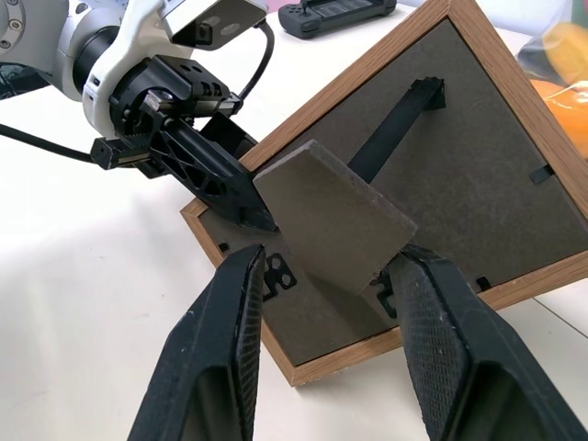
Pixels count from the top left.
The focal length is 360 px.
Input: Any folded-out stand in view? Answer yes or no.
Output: yes
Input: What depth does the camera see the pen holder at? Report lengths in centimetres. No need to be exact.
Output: not visible
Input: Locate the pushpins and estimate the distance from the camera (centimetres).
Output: pushpins not visible
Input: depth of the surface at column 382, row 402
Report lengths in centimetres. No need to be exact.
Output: 20
